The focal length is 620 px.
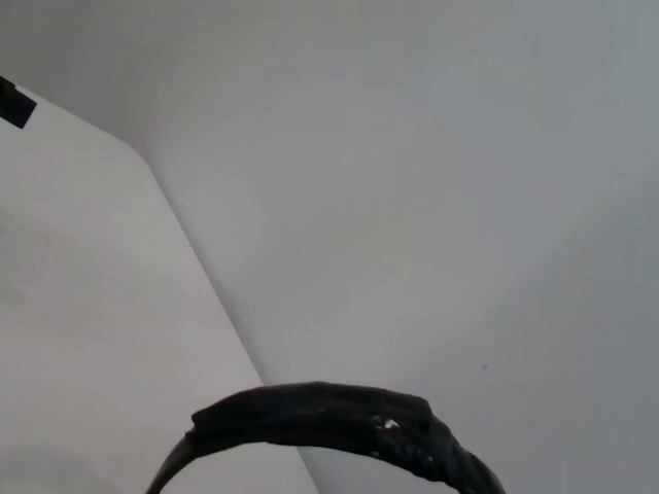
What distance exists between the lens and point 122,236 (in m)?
0.528

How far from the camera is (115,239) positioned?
515mm

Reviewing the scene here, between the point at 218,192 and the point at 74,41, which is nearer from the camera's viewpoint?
the point at 218,192

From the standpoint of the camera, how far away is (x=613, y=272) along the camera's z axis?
15.82 inches

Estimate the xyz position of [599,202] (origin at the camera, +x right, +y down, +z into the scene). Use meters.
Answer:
(0.175, -0.031, 0.418)

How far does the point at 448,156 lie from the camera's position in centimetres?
49.1

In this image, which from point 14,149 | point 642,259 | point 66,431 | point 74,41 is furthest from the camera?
point 74,41

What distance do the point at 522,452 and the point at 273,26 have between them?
1.578 feet

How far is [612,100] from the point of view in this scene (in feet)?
1.420

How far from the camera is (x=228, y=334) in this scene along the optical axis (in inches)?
21.12

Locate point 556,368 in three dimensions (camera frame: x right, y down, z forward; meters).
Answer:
(0.142, 0.078, 0.405)

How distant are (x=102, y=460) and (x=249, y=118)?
39.4cm

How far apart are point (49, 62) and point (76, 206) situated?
0.517m

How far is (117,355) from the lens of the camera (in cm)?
40.1

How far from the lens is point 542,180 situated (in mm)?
444

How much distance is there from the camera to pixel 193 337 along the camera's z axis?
0.489 m

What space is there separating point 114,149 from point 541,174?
443 mm

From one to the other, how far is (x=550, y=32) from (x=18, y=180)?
0.415 m

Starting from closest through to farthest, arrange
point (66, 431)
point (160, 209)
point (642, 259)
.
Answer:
point (66, 431)
point (642, 259)
point (160, 209)

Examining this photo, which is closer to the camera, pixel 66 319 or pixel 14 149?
pixel 66 319

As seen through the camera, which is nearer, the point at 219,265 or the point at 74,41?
the point at 219,265

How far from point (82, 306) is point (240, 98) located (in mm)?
317

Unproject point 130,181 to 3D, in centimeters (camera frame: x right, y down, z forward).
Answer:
(-20.8, -6.7, 63.2)
